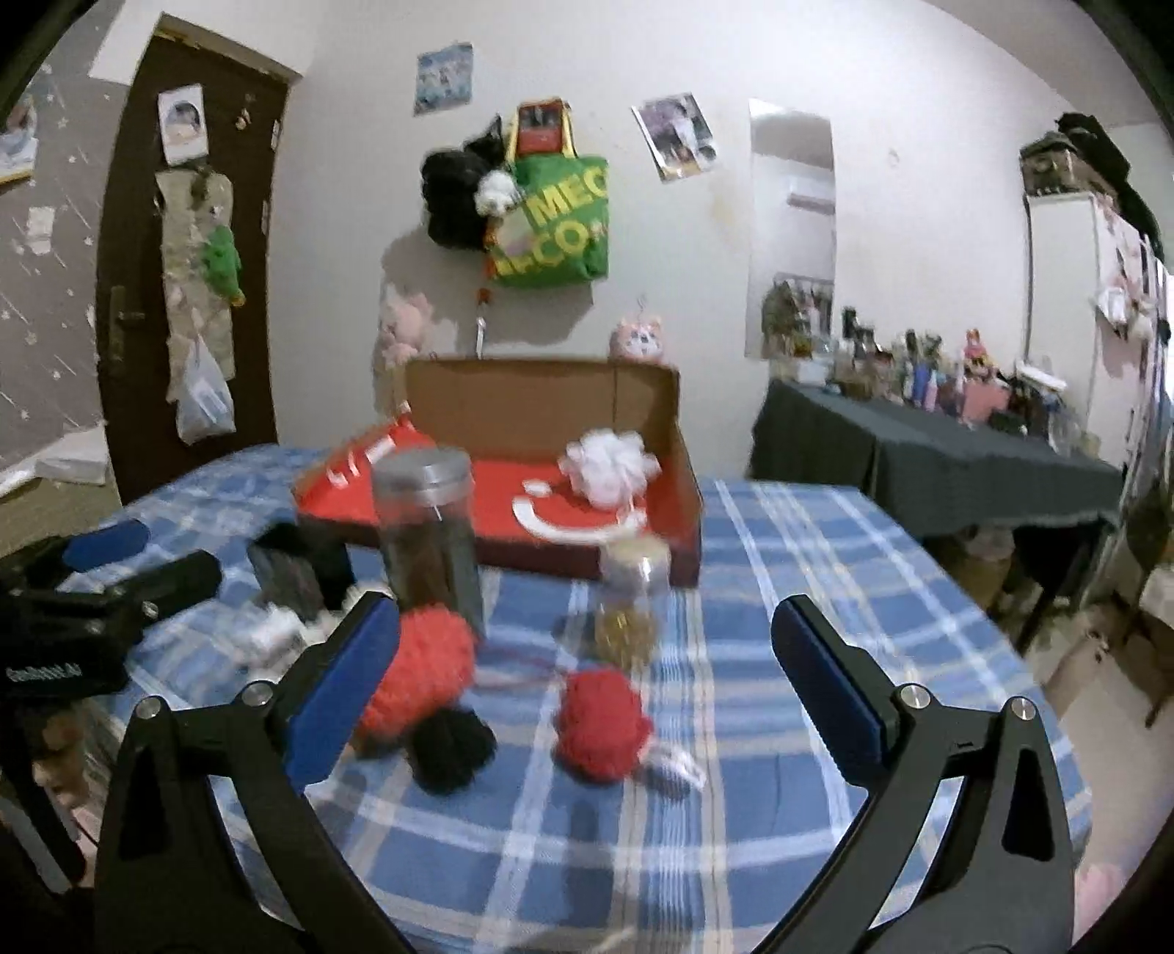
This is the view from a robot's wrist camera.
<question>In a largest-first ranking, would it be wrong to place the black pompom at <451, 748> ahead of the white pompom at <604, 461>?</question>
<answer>Yes</answer>
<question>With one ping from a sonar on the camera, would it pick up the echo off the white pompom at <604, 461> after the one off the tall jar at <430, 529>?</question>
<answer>Yes</answer>
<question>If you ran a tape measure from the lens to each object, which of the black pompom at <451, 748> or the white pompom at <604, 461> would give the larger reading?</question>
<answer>The white pompom</answer>
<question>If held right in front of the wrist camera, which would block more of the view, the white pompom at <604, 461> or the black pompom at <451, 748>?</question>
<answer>The white pompom</answer>
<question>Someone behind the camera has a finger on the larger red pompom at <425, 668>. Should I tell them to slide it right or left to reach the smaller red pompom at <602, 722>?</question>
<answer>Right</answer>
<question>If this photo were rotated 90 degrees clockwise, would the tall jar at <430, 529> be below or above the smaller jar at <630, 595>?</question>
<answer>Above</answer>
